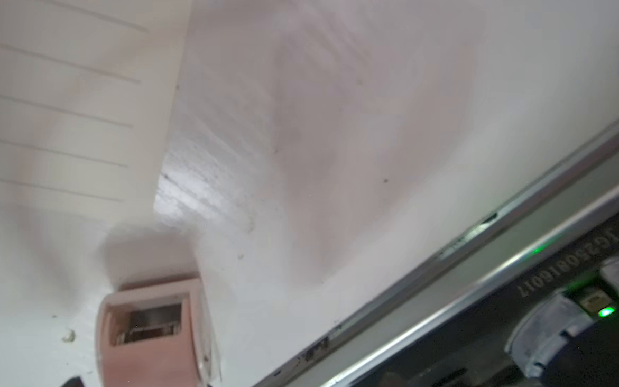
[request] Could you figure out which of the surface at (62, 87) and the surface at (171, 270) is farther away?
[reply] The surface at (171, 270).
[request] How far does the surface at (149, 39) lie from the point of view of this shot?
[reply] ~6.9 centimetres.
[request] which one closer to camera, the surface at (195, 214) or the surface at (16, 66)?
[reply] The surface at (16, 66).
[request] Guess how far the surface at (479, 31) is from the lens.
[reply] ~9.2 centimetres.
